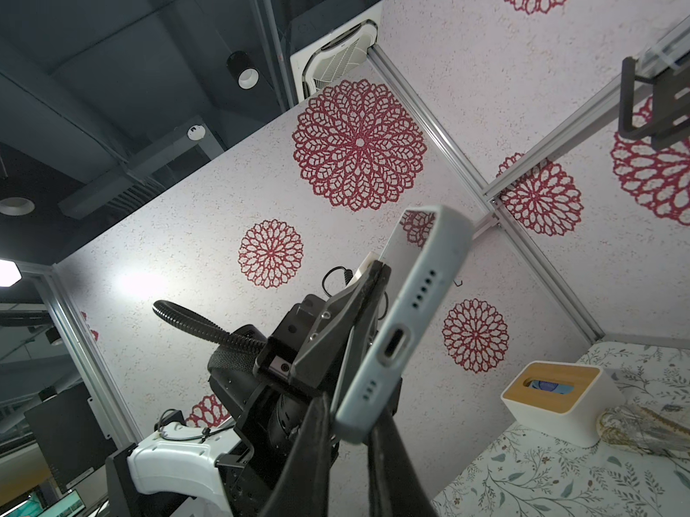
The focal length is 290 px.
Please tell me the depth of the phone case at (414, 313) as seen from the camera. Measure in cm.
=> 7.5 cm
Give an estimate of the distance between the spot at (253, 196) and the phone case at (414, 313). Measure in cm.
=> 77.8 cm
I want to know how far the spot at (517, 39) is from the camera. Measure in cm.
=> 49.5 cm
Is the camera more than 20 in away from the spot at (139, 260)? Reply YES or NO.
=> YES
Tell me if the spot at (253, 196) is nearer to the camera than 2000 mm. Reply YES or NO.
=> YES
